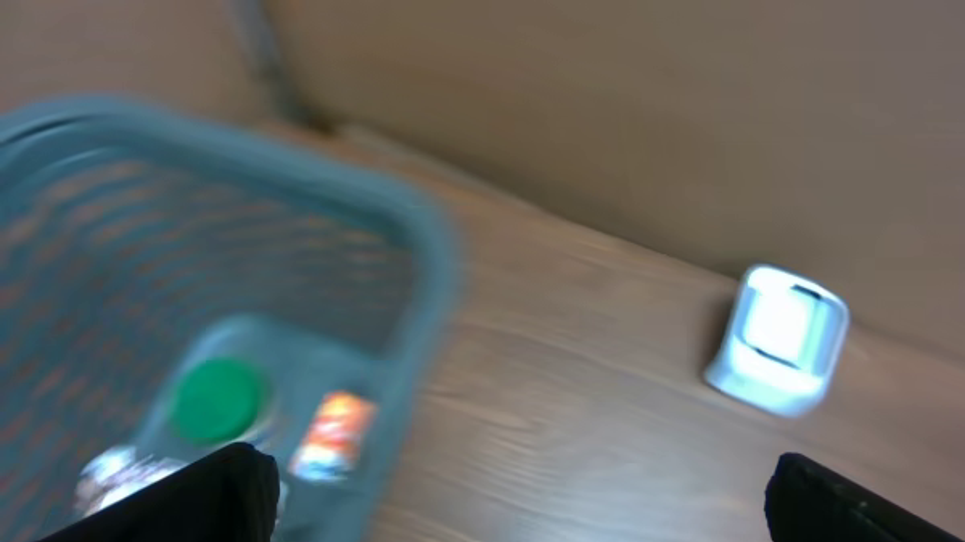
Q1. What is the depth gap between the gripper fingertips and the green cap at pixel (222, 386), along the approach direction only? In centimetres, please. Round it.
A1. 27

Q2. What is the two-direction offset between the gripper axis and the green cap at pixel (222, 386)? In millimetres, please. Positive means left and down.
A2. +235, +179

